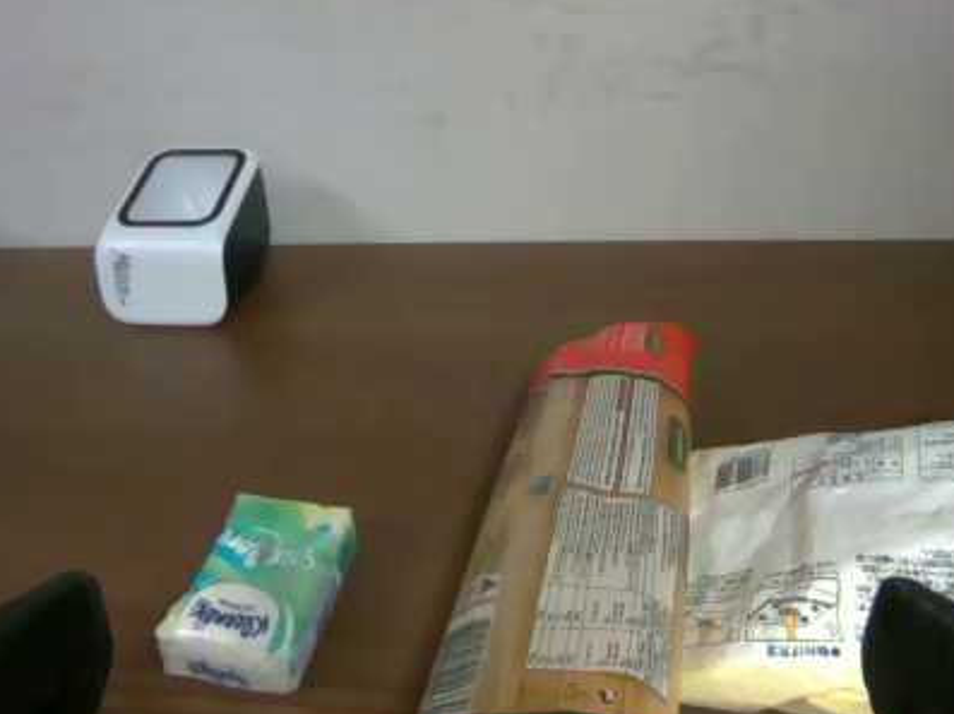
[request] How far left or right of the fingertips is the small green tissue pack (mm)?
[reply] 87 millimetres to the left
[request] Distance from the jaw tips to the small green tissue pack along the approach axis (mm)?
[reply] approximately 131 millimetres
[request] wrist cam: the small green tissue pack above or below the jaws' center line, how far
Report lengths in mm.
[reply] 139 millimetres down
